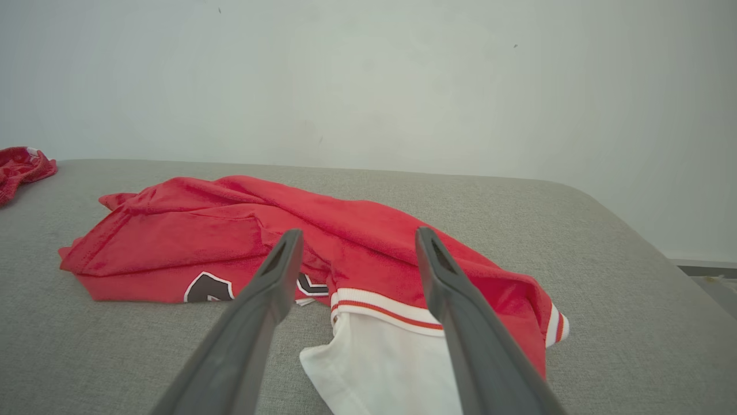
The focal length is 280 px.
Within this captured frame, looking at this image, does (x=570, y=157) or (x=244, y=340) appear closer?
(x=244, y=340)

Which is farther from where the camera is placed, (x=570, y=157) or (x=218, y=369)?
(x=570, y=157)

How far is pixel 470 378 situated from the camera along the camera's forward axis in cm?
6.3

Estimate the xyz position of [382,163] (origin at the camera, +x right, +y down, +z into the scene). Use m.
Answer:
(0.030, -0.156, 0.668)

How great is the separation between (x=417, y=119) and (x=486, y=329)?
0.61m

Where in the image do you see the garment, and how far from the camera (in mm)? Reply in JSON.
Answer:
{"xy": [230, 242], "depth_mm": 237}

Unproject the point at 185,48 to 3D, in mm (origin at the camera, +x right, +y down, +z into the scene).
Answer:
(-381, -376, 567)

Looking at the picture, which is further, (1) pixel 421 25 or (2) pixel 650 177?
(2) pixel 650 177

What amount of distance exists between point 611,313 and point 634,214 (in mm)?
643

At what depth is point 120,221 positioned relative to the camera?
26.4 centimetres

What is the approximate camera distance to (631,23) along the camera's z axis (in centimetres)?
48.8

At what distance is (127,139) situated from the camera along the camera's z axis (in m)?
0.68

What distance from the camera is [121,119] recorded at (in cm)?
65.5

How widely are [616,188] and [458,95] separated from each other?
1.487 feet

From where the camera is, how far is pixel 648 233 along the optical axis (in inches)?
28.03

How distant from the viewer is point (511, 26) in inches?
20.09

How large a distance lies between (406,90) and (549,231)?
0.40 m

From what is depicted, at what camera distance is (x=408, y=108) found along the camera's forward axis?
0.60 meters
